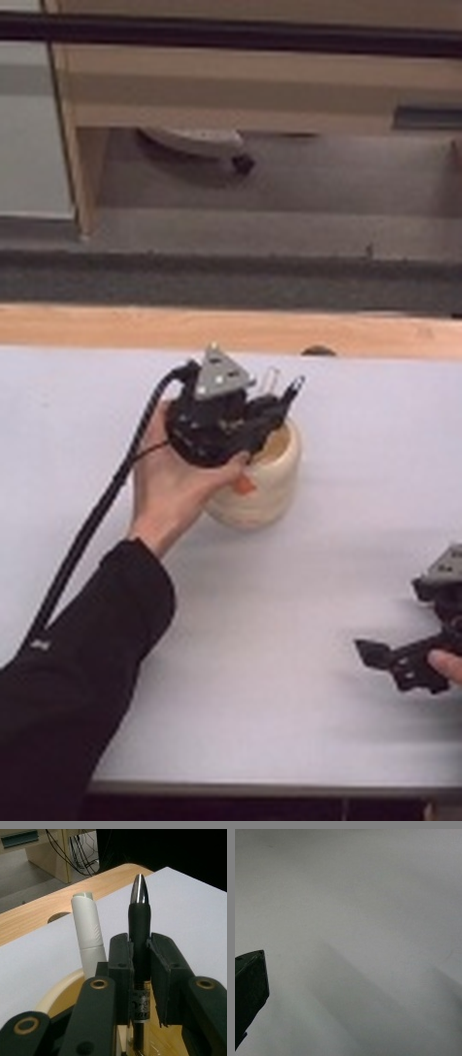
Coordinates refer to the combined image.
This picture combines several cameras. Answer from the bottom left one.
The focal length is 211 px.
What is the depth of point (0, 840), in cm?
117.7
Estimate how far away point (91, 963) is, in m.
0.10
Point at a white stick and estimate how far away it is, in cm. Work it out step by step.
Location: (87, 933)
Endpoints: (76, 937), (101, 932)
Apparent size = √((101 - 76)² + (937 - 932)²) = 25 px
True size ≈ 1.2 cm
Distance = focal length × true size / apparent size = 211 × 1.2 / 25 = 10.1 cm
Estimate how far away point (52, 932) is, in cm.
28.4
